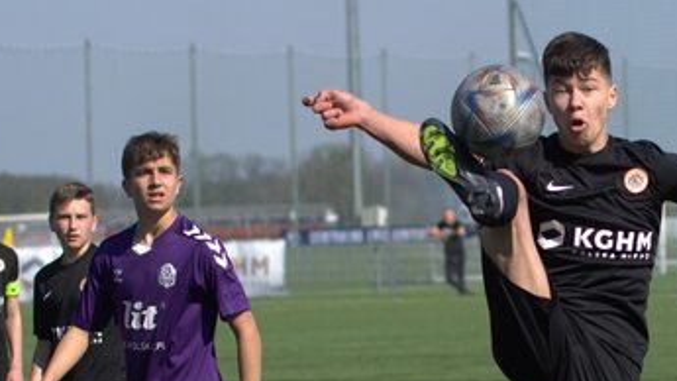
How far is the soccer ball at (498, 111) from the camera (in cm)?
664.5
